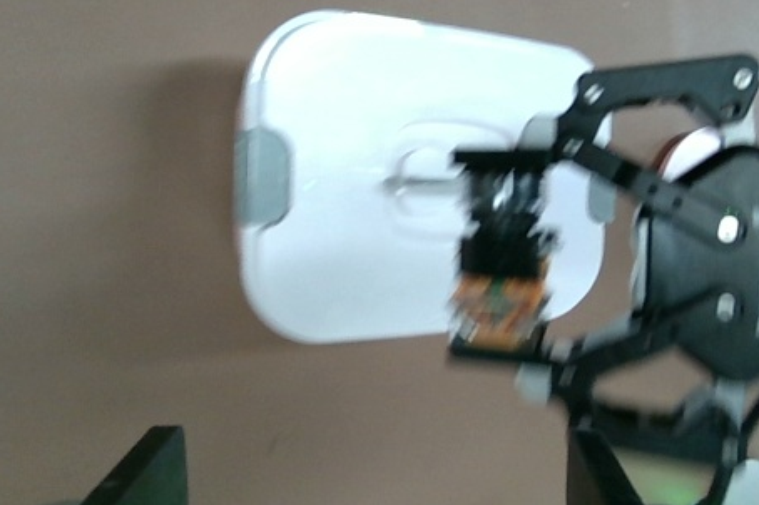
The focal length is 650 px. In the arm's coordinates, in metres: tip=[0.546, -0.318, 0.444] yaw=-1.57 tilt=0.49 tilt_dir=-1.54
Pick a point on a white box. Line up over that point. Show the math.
White box: pixel (361, 196)
Spot straight below the gripper: (161, 262)
Gap right in the picture ≈ 0.122 m
Gap up in the picture ≈ 0.057 m
Picture right, in the arm's axes = (cos(yaw), sin(yaw)) = (cos(-1.57), sin(-1.57)) = (0.001, -1.000)
Picture up, in the arm's axes = (-sin(yaw), cos(yaw)) = (1.000, 0.001)
Move = gap right × picture right + gap up × picture up = 0.122 × (0.001, -1.000) + 0.057 × (1.000, 0.001) = (0.057, -0.122) m
Target = tip + move = (0.546, -0.318) + (0.057, -0.122) = (0.603, -0.440) m
Length of the move = √(0.057² + (-0.122)²) = 0.135 m
Lined up already (within 0.02 m)? 0.135 ≥ 0.02, so no
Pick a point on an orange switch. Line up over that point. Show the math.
Orange switch: pixel (500, 301)
Spot straight below the gripper: (161, 262)
Gap right in the picture ≈ 0.076 m
Gap up in the picture ≈ 0.025 m (measured parallel to the ground, though from here the point appears below the landing spot)
Picture right, in the arm's axes = (cos(yaw), sin(yaw)) = (cos(-1.57), sin(-1.57)) = (0.001, -1.000)
Picture up, in the arm's axes = (-sin(yaw), cos(yaw)) = (1.000, 0.001)
Move = gap right × picture right + gap up × picture up = 0.076 × (0.001, -1.000) + 0.025 × (1.000, 0.001) = (0.025, -0.076) m
Target = tip + move = (0.546, -0.318) + (0.025, -0.076) = (0.571, -0.394) m
Length of the move = √(0.025² + (-0.076)²) = 0.080 m
Lined up already (within 0.02 m)? 0.080 ≥ 0.02, so no
